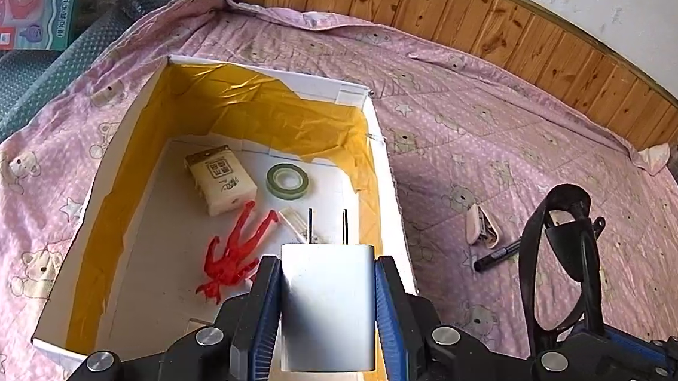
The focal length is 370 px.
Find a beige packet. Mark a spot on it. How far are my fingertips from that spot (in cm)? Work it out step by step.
Where the fingertips would meet: pixel (325, 266), depth ≈ 13.1 cm
Beige packet: pixel (220, 183), depth ≈ 37.2 cm
Ahead = object depth - fingertip depth = 37.2 - 13.1 = 24.1 cm
Right of the fingertips ≈ -11.0 cm
Down from the fingertips ≈ -2.3 cm
Distance = √(ahead² + right² + down²) = √(24.1² + (-11.0)² + (-2.3)²) = 26.6 cm
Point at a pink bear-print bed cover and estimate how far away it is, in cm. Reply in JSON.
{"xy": [537, 148], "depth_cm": 64.8}
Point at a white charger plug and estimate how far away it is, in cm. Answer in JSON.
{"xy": [326, 309], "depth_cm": 11.1}
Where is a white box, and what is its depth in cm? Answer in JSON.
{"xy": [112, 186], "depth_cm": 26.5}
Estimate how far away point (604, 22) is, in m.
0.615
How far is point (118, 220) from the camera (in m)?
0.282
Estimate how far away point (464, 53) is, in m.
0.734
